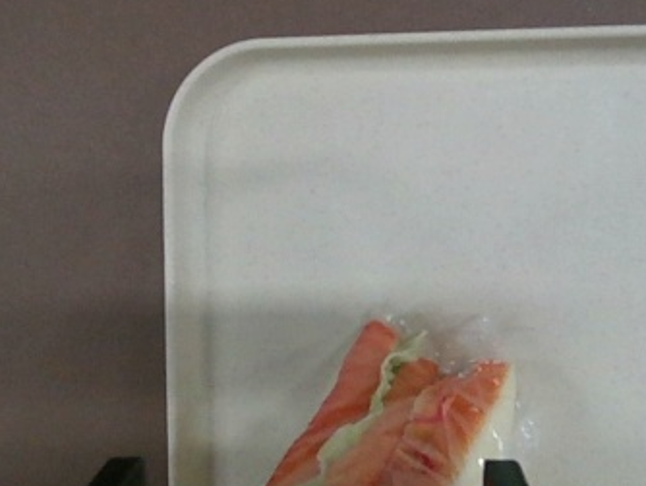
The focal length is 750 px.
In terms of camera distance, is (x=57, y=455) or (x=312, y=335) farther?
(x=57, y=455)

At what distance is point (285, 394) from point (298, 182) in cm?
7.2

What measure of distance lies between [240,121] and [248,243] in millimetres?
41

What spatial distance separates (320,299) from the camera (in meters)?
0.254

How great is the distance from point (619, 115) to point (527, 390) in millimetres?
93

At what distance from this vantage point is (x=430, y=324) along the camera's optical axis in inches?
9.73

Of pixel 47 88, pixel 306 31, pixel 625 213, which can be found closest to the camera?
pixel 625 213

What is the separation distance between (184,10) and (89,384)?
0.449 ft

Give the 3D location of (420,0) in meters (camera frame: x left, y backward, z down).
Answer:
(-0.032, -0.246, -0.080)

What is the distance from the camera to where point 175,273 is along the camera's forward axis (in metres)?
0.257

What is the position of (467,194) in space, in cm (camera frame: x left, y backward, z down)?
(-4.7, -24.3, -1.6)

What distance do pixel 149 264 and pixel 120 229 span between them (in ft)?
0.054

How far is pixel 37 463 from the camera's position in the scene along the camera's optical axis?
11.08 inches

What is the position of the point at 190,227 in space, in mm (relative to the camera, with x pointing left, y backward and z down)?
(45, -260, -5)

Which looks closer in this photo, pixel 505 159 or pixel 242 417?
pixel 505 159

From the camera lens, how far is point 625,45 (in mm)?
229

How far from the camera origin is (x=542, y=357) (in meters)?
0.240

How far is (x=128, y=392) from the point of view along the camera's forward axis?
27.3cm

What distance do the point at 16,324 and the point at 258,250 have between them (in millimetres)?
97

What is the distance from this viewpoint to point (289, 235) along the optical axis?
0.256 meters

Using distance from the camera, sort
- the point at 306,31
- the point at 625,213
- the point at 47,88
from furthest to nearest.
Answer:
the point at 47,88 → the point at 306,31 → the point at 625,213

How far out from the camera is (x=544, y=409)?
0.240 m

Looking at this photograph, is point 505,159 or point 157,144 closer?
point 505,159
